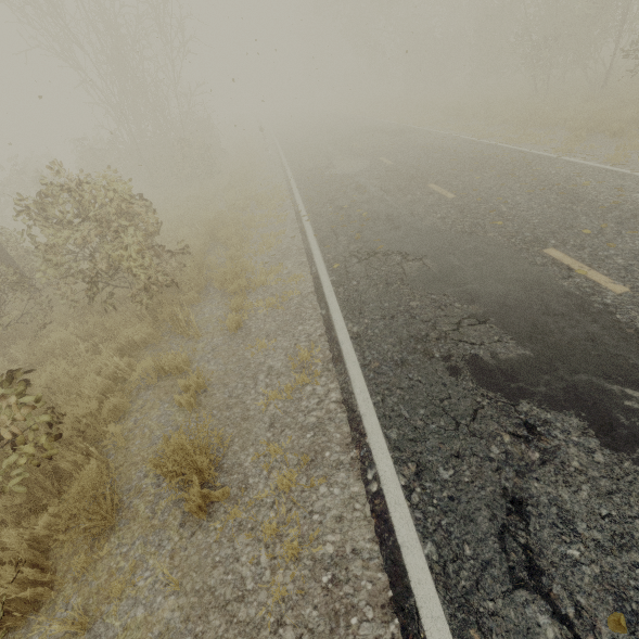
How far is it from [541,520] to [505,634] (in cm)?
86

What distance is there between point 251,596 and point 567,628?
2.30 m

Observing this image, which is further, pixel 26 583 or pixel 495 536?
pixel 26 583

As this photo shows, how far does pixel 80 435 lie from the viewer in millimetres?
4854

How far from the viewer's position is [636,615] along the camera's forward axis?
7.20 feet

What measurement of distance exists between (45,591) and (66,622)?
15.4 inches

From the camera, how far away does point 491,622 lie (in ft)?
7.62

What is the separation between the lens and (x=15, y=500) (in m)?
3.87

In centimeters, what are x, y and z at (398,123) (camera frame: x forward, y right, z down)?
(2143, 473, -1176)

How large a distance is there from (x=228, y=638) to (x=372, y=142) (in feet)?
61.6

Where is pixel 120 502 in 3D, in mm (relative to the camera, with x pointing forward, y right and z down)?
(3865, -2292, 2118)

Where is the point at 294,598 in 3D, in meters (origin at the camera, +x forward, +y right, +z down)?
(2.79, -0.21, 2.31)

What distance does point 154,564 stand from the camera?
3.22 metres

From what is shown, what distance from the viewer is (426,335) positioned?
4828 millimetres

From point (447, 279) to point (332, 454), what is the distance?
3.55 m

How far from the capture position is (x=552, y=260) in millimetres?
5590

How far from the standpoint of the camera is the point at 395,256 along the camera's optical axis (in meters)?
6.95

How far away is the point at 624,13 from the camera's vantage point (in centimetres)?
1458

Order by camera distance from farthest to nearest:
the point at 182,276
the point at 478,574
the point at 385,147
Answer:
the point at 385,147
the point at 182,276
the point at 478,574

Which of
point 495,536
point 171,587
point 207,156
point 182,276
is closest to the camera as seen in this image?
point 495,536

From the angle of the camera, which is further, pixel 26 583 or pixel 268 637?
pixel 26 583

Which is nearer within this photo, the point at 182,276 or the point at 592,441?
the point at 592,441

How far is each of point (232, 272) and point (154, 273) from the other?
1.55 m
